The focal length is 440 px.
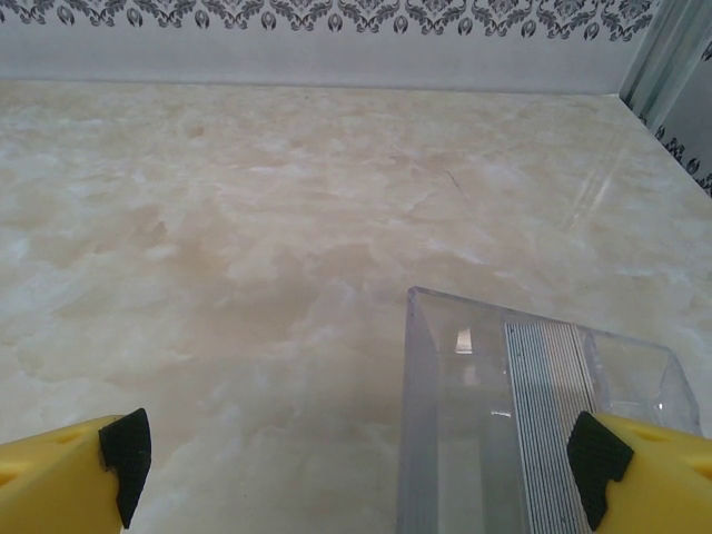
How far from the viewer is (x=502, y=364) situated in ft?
0.670

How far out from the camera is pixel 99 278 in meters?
0.231

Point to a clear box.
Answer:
[445,435]

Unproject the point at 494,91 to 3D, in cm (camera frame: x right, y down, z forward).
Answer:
(13.7, -17.8, 43.1)

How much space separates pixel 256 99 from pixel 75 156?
0.486 feet

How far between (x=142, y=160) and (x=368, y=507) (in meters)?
0.271

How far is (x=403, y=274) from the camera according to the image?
242 mm

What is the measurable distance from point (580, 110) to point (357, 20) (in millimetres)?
215

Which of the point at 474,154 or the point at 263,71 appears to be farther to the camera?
the point at 263,71

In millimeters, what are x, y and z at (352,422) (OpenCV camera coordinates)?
(-2, 63, 183)

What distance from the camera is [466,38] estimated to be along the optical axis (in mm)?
407

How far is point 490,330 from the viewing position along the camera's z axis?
217 millimetres

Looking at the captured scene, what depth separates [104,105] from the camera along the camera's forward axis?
1.184 feet

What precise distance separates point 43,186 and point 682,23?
20.91 inches

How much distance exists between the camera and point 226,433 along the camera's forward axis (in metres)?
0.178

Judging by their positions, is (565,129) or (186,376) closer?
(186,376)

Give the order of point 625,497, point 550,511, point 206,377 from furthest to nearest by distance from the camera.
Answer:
1. point 206,377
2. point 550,511
3. point 625,497

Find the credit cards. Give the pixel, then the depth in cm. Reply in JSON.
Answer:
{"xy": [542, 412], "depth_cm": 18.9}

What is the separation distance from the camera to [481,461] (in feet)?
0.569
